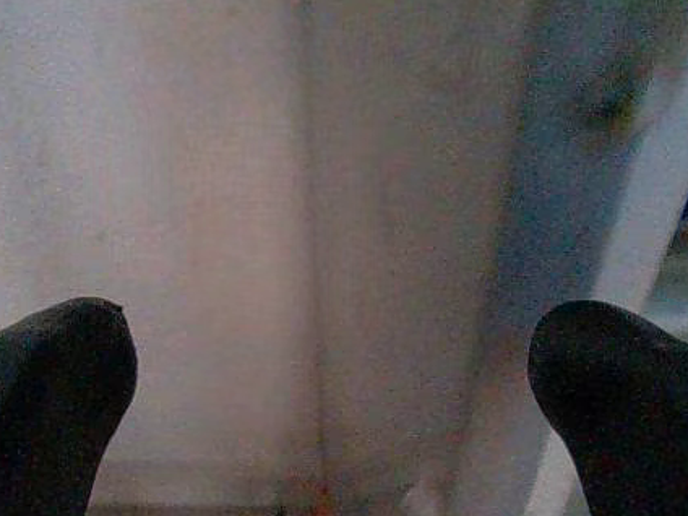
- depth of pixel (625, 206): 0.11 metres
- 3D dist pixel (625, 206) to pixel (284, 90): 0.44 metres
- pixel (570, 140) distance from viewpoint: 0.12 metres
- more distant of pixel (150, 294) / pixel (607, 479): pixel (150, 294)
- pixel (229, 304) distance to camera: 0.65 metres
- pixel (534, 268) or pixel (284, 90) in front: pixel (534, 268)
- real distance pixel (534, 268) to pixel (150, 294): 0.56 metres
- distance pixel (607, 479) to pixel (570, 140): 0.06 metres
